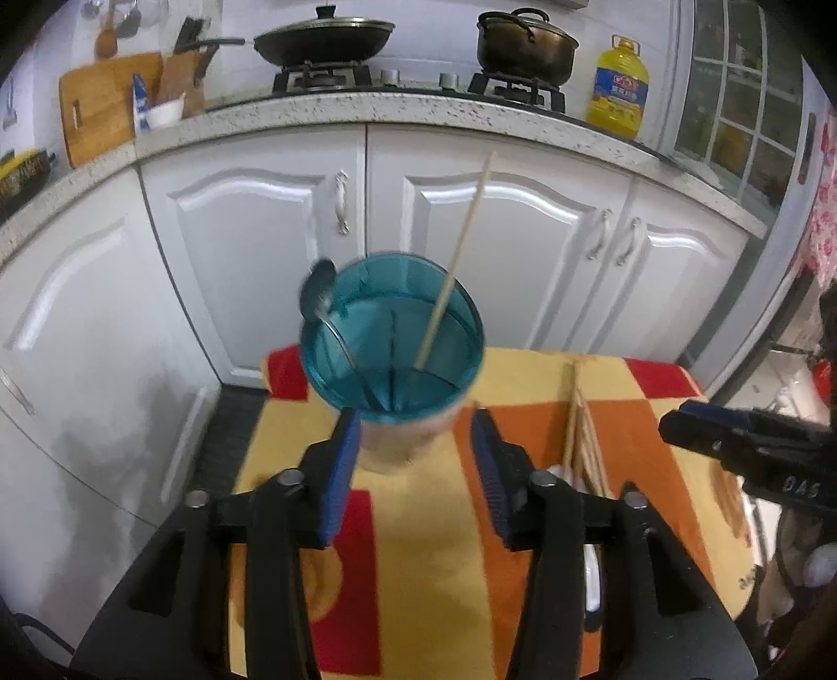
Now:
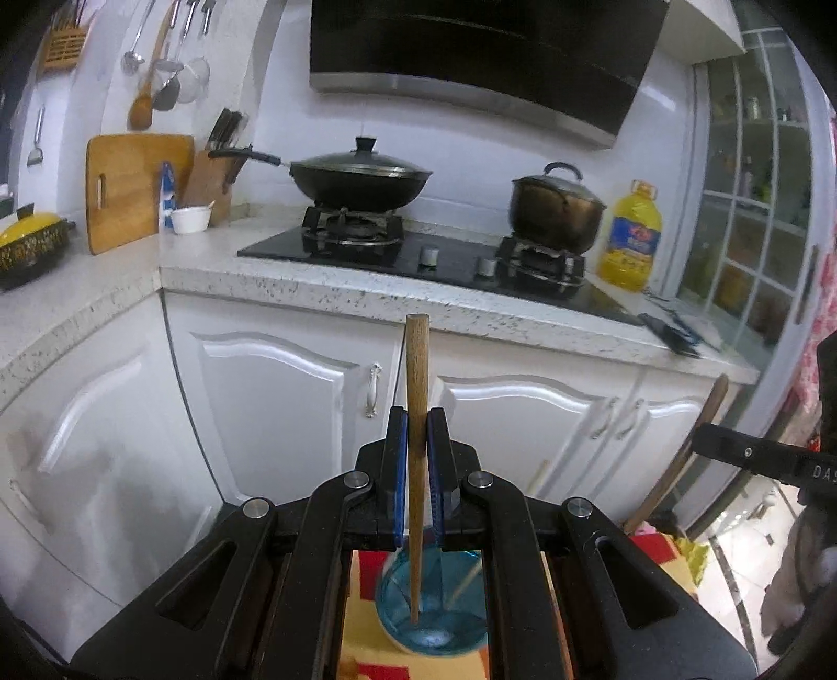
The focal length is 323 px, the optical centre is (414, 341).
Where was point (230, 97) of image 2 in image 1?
[192, 8]
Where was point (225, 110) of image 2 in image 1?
[188, 19]
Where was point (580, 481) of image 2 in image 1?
[583, 316]
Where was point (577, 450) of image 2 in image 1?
[573, 272]
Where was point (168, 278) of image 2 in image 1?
[141, 147]
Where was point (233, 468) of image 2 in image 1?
[223, 337]
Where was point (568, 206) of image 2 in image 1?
[534, 37]
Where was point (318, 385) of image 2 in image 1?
[289, 209]
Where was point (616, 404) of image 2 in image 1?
[609, 218]
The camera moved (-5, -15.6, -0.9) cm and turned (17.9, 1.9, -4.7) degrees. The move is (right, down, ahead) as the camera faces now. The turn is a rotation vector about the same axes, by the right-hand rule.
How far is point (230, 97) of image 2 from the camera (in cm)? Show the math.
Same point in image 1: (192, 8)
Lens distortion: too large to triangulate
Estimated depth ≈ 62.0 cm
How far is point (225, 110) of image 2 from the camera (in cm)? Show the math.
Same point in image 1: (188, 19)
Lens distortion: too large to triangulate
Estimated depth ≈ 57.0 cm
